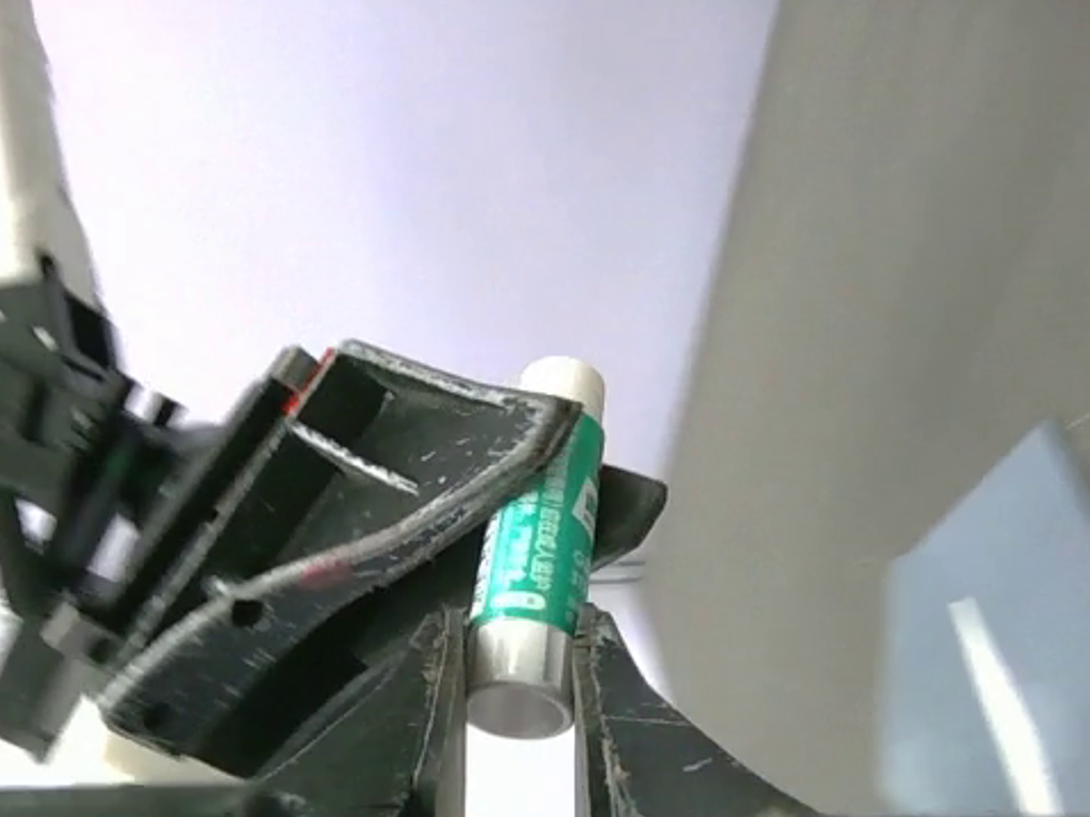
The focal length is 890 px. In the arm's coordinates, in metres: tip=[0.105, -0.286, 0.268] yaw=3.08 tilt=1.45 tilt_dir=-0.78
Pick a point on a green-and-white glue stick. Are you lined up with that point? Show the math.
Green-and-white glue stick: pixel (532, 589)
Where the gripper would land if lowered vertically: right of the image
Error right in the image ≈ 0.005 m, ignoring height (the point only appears left of the landing spot because of the viewpoint)
Error up in the image ≈ 0.009 m
Image right, in the arm's axes = (cos(yaw), sin(yaw)) = (cos(3.08), sin(3.08)) = (-0.998, 0.062)
Image up, in the arm's axes = (-sin(yaw), cos(yaw)) = (-0.062, -0.998)
Move = error right × image right + error up × image up = 0.005 × (-0.998, 0.062) + 0.009 × (-0.062, -0.998) = (-0.006, -0.009) m
Goal = tip + move = (0.105, -0.286) + (-0.006, -0.009) = (0.099, -0.295) m
Length of the move = √((-0.006)² + (-0.009)²) = 0.011 m
Lined up (within 0.02 m)? 0.011 < 0.02, so yes
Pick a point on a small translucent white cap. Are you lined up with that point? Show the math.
Small translucent white cap: pixel (562, 377)
Where the gripper would land if lowered vertically: right of the image
Error right in the image ≈ -0.023 m
Error up in the image ≈ 0.043 m
Image right, in the arm's axes = (cos(yaw), sin(yaw)) = (cos(3.08), sin(3.08)) = (-0.998, 0.062)
Image up, in the arm's axes = (-sin(yaw), cos(yaw)) = (-0.062, -0.998)
Move = error right × image right + error up × image up = -0.023 × (-0.998, 0.062) + 0.043 × (-0.062, -0.998) = (0.020, -0.044) m
Goal = tip + move = (0.105, -0.286) + (0.020, -0.044) = (0.125, -0.330) m
Length of the move = √(0.020² + (-0.044)²) = 0.048 m
Lined up (within 0.02 m)? 0.048 ≥ 0.02, so no
